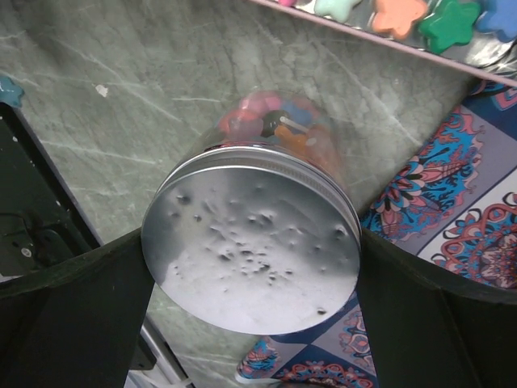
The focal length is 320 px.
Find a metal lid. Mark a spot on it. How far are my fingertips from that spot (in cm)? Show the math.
Where the fingertips would meet: at (253, 232), depth ≈ 14.9 cm
Metal lid: at (250, 232), depth ≈ 11.1 cm
Forward = object depth - fingertip depth = 11.1 - 14.9 = -3.8 cm
Right of the fingertips ≈ 0.0 cm
Down from the fingertips ≈ -0.5 cm
Distance = √(forward² + right² + down²) = √((-3.8)² + 0.0² + (-0.5)²) = 3.8 cm
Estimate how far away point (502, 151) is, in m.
0.179
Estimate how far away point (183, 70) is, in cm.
19.1
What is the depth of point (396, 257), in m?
0.100
